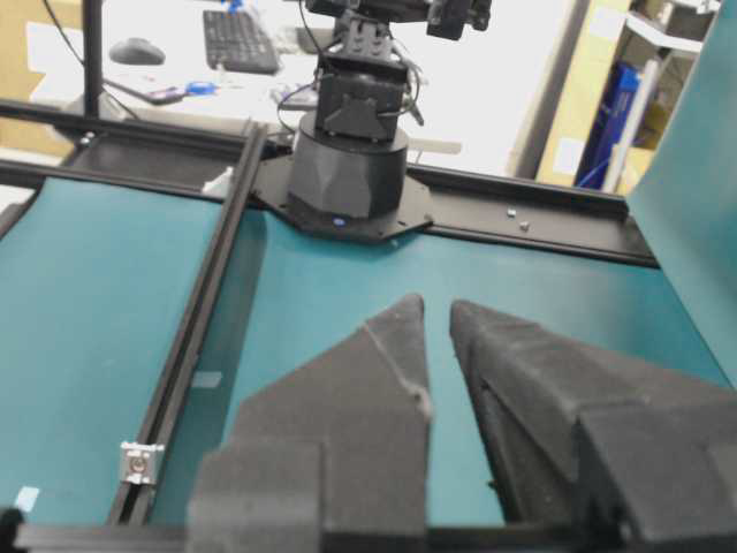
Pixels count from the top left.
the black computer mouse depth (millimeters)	1271
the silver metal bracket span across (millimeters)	22
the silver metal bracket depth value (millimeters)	422
